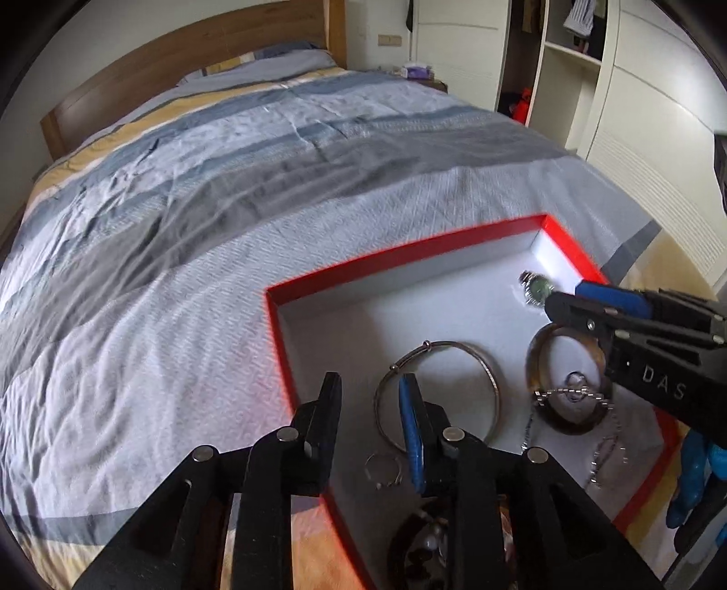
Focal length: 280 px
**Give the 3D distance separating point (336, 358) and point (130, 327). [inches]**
7.0 inches

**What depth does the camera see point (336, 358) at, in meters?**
0.154 meters

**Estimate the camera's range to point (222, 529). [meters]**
0.049 meters

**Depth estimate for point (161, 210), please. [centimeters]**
26.4 centimeters

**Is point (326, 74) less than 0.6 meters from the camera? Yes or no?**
no

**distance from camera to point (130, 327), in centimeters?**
16.6 centimeters

